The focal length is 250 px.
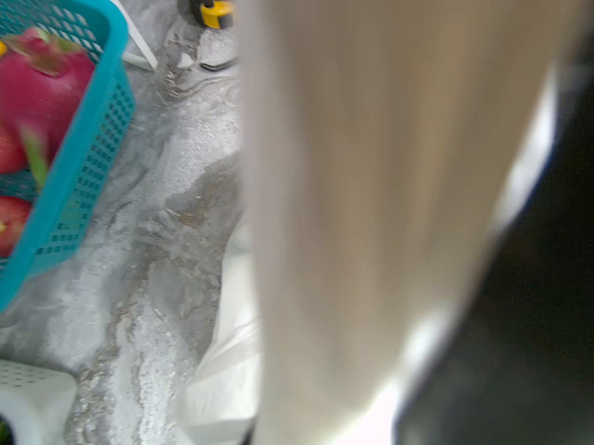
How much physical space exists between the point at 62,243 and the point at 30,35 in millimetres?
173

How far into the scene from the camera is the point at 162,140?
1.020 ft

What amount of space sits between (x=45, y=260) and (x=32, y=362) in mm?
121

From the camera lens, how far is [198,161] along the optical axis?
0.314m

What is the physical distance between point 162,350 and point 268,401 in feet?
0.924

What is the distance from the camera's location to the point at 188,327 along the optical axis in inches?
11.66

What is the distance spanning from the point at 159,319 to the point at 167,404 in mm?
84

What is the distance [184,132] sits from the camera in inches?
12.39

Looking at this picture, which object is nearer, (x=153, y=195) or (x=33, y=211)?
(x=33, y=211)

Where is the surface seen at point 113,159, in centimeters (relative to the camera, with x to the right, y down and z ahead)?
(-21.6, -7.1, 29.9)

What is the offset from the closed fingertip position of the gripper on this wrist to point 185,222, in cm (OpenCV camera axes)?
(-13.6, -4.6, 20.9)

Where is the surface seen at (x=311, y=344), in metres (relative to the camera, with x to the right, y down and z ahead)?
(0.005, 0.036, 0.082)

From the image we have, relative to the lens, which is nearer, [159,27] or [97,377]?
[97,377]

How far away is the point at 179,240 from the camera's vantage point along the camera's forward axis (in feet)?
0.995

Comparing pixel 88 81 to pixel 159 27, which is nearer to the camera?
pixel 88 81

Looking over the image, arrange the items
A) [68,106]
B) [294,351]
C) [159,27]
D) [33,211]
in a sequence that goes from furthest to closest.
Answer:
[159,27] > [68,106] > [33,211] > [294,351]

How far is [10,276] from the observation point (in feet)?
0.617

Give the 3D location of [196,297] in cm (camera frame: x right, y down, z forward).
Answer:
(-11.6, 8.1, 30.0)

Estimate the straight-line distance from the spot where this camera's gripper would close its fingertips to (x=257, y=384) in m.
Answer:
0.069

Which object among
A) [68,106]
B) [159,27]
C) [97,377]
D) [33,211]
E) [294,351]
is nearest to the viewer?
[294,351]

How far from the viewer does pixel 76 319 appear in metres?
0.285

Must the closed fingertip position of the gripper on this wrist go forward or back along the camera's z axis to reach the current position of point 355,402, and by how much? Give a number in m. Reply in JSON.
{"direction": "back", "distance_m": 0.046}

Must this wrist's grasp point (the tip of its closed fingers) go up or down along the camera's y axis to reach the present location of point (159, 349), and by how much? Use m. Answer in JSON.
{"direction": "down", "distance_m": 0.086}

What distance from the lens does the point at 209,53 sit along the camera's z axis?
0.326m

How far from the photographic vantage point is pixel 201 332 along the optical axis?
297 mm

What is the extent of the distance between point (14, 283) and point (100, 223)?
116mm

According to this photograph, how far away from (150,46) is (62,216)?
22.6cm
